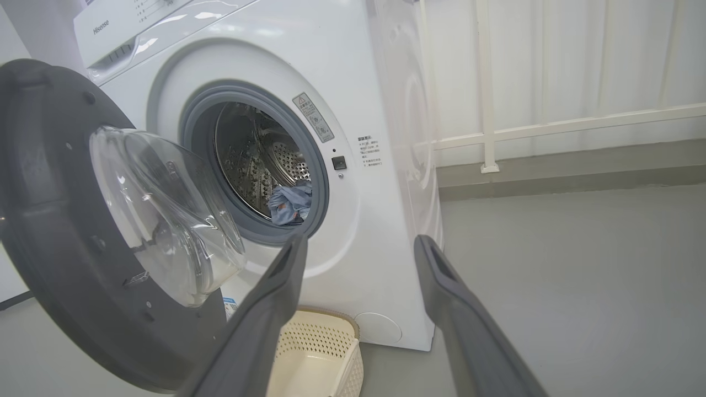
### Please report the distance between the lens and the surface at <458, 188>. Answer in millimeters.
Around 1211 mm

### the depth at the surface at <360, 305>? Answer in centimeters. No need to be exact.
Around 59 cm

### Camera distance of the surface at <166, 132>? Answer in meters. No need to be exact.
Around 0.55 m

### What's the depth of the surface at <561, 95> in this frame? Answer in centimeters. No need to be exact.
Around 109 cm

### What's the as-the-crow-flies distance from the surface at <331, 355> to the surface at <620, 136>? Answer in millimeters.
Around 1451 mm

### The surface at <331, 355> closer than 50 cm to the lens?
No

